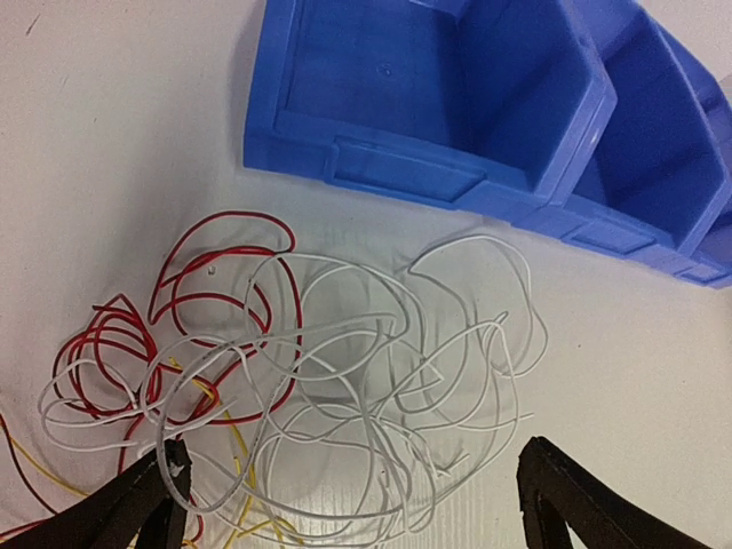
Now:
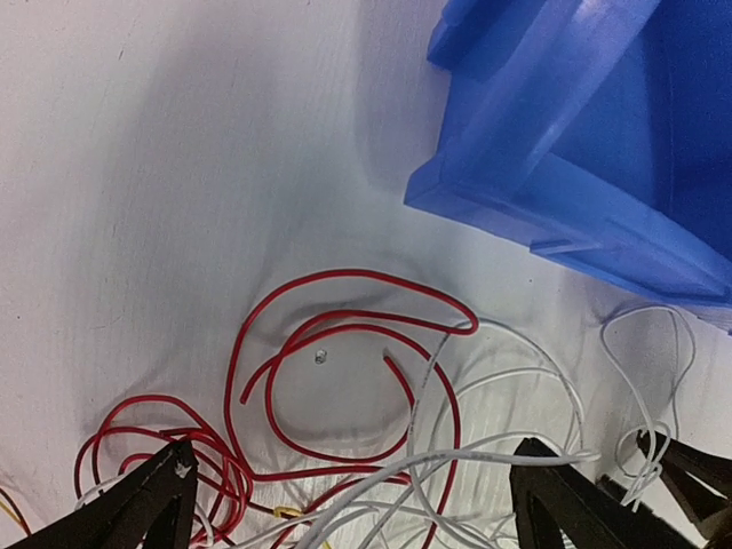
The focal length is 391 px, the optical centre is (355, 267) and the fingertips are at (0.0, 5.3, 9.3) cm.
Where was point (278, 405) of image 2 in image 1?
[180, 306]
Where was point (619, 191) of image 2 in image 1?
[348, 122]
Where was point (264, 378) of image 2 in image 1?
[171, 287]
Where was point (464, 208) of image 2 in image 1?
[266, 152]
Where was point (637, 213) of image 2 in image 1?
[365, 131]
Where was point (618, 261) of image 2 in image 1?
[380, 171]
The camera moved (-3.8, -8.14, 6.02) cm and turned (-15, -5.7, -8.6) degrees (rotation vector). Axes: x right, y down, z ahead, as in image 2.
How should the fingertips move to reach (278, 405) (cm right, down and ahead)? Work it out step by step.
In image 1: (180, 306)
Lens distortion: small
With the camera's turn undone = (180, 306) rotated by (15, 5.7, 8.6) degrees = (226, 180)
Disparity in y = 180 - 405 = -225 px
Pixels from centre = 180 - 267 = -87 px
Depth = (focal length * move down - pixels from centre * move ahead) / disparity = (391 * (-8.14) - (-87) * 6.02) / (-225) = (-3182.74 - (-523.74)) / (-225) = -2659 / (-225) = 11.8 cm
Right of the camera ~ -2.4 cm
Down from the camera ~ 4.4 cm
From the fingertips = (right, down, depth) - fingertips = (-2.4, 4.4, 11.8) - (0.0, 5.3, 9.3) = (-2.4, -0.9, 2.5) cm
Between the fingers? no
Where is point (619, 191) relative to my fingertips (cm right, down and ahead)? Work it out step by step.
In image 1: (348, 122)
Lens distortion: significant, but it mostly cancels in the depth
With the camera's turn undone = (348, 122) rotated by (15, 5.7, 8.6) degrees = (423, -8)
Disparity in y = -8 - 191 = -199 px
Pixels from centre = -8 - 267 = -275 px
Depth = (focal length * move down - pixels from centre * move ahead) / disparity = (391 * (-8.14) - (-275) * 6.02) / (-199) = (-3182.74 - (-1655.5)) / (-199) = -1527.24 / (-199) = 7.7 cm
Right of the camera ~ 6.2 cm
Down from the camera ~ -1.8 cm
From the fingertips = (right, down, depth) - fingertips = (6.2, -1.8, 7.7) - (0.0, 5.3, 9.3) = (6.2, -7.1, -1.6) cm
Between the fingers? no
